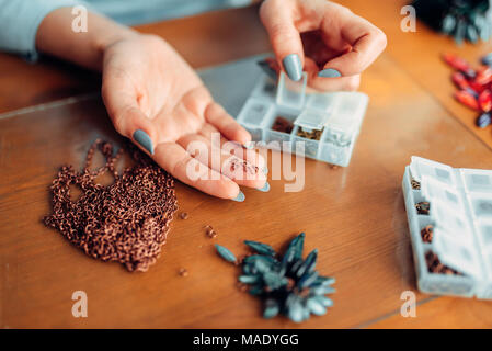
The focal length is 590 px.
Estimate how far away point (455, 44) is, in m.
0.636
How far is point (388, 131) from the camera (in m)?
0.518
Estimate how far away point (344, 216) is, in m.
0.447
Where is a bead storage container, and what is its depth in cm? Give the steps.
Pixel: (304, 119)
Opposite edges: (243, 105), (358, 131)
Span in pixels = sqrt((358 - 243)^2 + (131 - 105)^2) = 118 px
Physical span ≈ 10.0 cm
Distance = focal length * physical span / span in pixels = 590 * 10.0 / 118 = 50.0 cm
